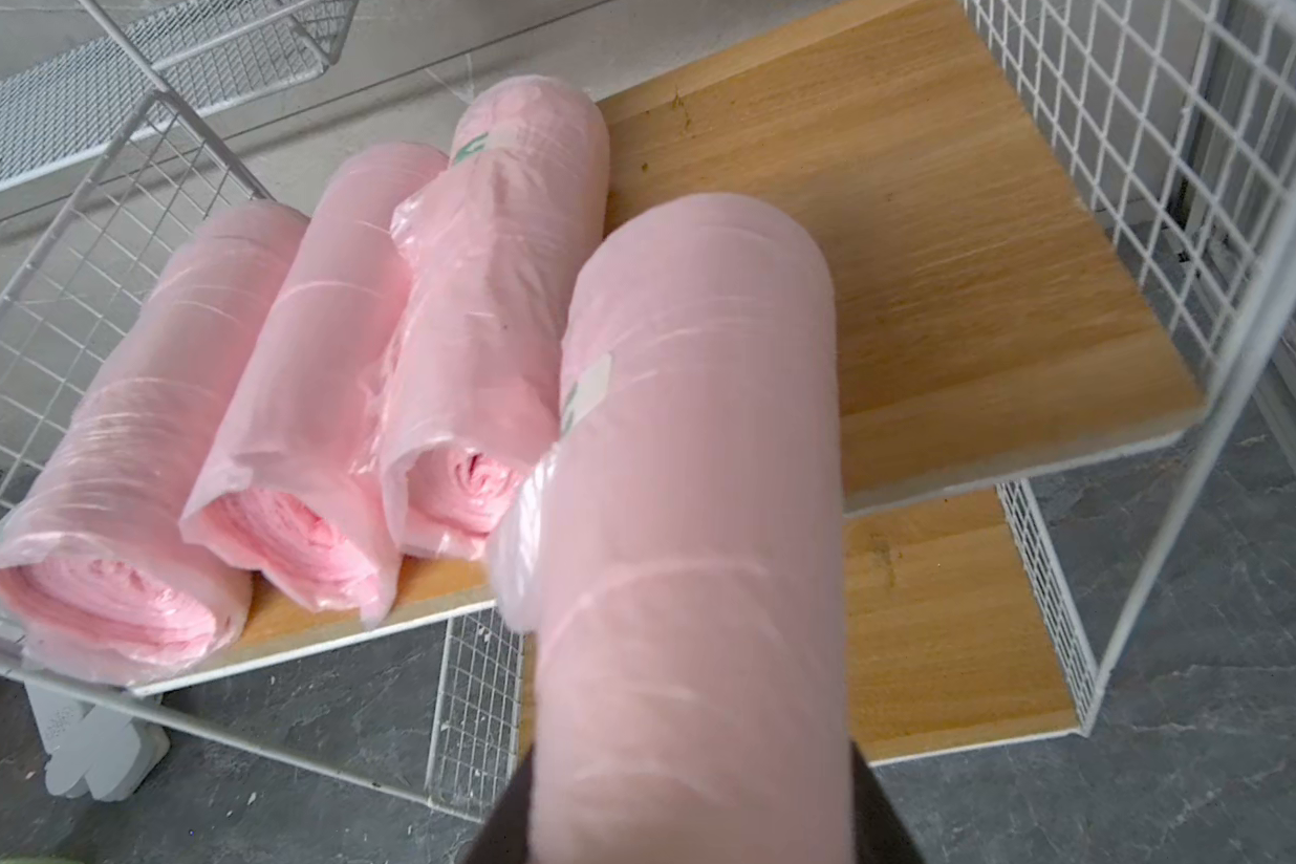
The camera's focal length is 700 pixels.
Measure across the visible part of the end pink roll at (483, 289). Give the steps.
Actual size ≈ 13.4 cm
Opposite edges: (424, 555), (531, 77)
Apparent size = √((531 - 424)² + (555 - 77)²) = 490 px
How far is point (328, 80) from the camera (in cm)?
41.9
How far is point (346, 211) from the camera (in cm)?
21.0
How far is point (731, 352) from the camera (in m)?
0.10
